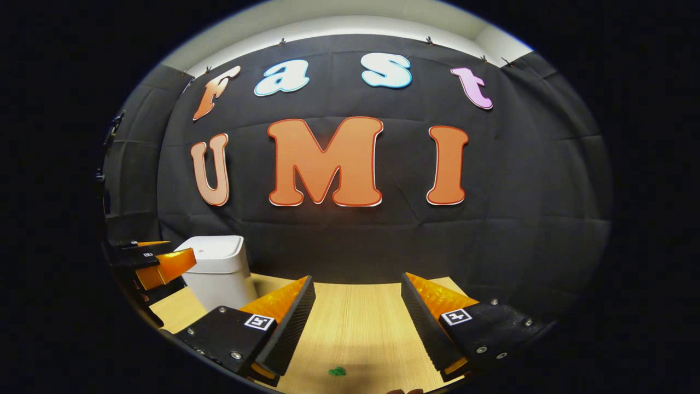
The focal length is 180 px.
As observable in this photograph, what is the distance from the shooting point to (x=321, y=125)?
0.467 meters

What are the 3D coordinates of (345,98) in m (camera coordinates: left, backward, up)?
(0.017, -0.451, 0.358)

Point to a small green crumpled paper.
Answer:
(337, 371)

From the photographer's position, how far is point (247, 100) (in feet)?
1.495

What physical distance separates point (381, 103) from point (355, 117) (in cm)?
10.0

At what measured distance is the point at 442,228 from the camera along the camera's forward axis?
51.4 centimetres

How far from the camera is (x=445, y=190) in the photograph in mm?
485

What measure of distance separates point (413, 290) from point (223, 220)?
0.708 meters

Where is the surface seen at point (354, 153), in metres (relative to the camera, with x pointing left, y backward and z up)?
(-0.009, -0.473, 0.152)

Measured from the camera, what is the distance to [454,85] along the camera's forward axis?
1.343ft

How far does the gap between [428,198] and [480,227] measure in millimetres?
264

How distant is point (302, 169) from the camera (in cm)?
49.0

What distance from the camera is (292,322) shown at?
3.00 inches

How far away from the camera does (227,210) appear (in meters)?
0.547

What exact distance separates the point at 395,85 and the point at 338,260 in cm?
68.9

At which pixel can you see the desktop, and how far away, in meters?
(356, 328), 0.352 meters

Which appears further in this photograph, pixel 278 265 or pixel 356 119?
pixel 278 265

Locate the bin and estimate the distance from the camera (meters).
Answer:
(216, 271), 0.281 meters
